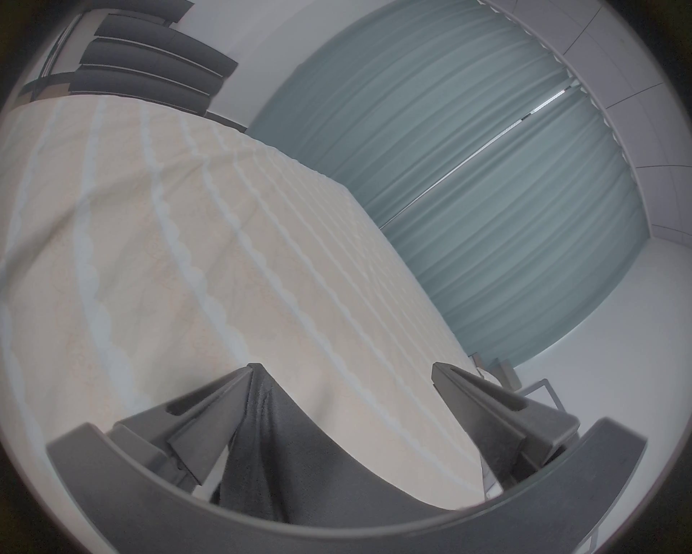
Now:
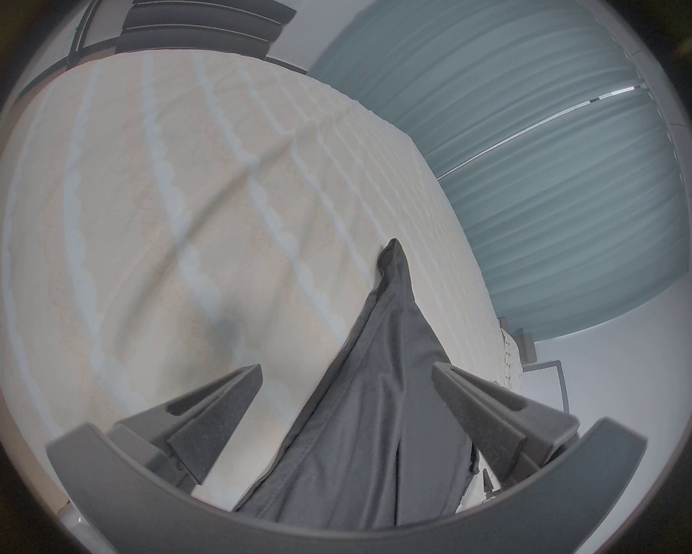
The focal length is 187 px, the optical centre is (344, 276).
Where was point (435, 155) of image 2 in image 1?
[376, 204]
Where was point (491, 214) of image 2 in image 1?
[442, 253]
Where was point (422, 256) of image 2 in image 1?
[354, 358]
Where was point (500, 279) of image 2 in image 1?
[462, 314]
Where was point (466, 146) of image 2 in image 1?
[407, 189]
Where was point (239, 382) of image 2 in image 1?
on the gripper
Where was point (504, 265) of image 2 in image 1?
[466, 301]
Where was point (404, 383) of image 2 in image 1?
out of view
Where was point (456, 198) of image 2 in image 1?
[403, 244]
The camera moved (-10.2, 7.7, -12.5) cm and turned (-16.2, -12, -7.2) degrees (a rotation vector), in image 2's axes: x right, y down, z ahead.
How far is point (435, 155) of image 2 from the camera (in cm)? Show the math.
Match in image 1: (376, 204)
Lens distortion: too large to triangulate
Depth: about 110.1 cm
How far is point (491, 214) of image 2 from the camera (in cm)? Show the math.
Match in image 1: (442, 253)
Lens distortion: too large to triangulate
Depth: about 107.3 cm
